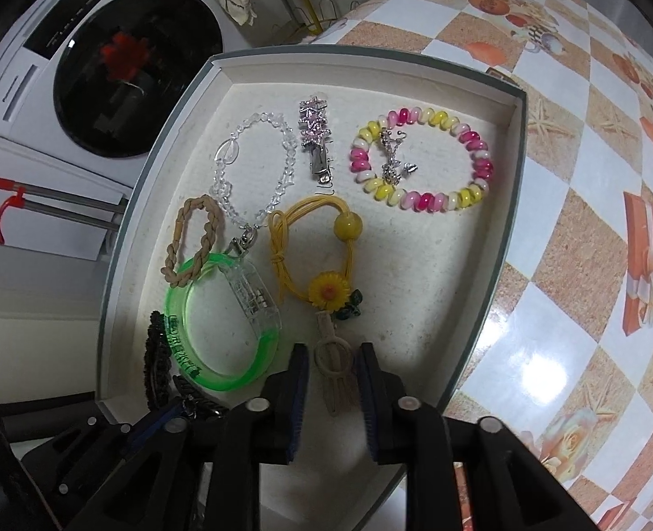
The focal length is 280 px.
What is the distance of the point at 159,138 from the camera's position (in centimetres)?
15.3

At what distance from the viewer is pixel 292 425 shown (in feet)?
0.236

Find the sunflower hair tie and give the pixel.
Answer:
(314, 251)

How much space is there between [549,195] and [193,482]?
0.666 feet

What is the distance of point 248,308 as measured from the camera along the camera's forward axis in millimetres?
138

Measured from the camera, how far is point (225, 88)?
180 millimetres

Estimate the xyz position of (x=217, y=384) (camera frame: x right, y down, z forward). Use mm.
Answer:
(-62, 66, 135)

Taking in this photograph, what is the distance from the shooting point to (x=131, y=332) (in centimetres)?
17.8

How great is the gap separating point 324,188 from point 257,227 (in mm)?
43

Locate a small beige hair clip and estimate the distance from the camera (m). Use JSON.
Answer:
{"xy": [334, 372], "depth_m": 0.127}

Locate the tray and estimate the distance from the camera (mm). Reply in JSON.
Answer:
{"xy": [519, 167], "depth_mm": 89}

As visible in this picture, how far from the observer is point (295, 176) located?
0.486 feet

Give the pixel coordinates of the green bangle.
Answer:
[218, 323]

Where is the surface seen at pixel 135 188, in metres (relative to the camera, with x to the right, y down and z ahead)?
(-0.131, -0.055, 0.151)

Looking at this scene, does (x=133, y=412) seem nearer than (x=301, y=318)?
No

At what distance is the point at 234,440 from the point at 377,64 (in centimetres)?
18.1

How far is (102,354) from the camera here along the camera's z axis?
15.2cm

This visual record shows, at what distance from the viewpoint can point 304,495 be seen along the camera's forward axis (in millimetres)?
126

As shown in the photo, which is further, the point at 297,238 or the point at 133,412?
the point at 133,412

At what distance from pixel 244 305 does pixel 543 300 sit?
15.9 centimetres

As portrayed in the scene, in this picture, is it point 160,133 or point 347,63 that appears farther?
point 160,133
